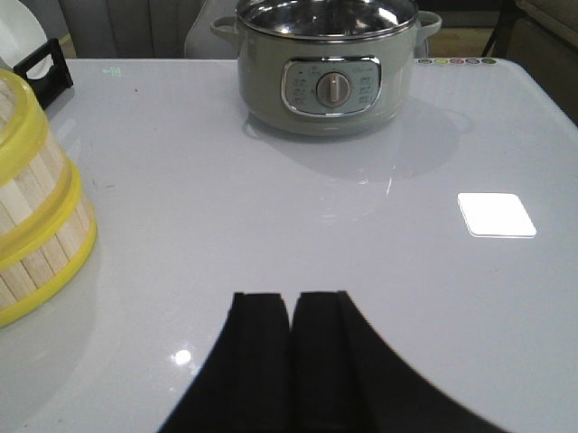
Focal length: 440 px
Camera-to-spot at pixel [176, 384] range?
33.8cm

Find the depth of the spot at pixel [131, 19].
138.7cm

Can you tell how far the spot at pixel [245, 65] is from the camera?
58.4cm

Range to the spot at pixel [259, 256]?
43.5cm

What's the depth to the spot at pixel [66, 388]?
33.6cm

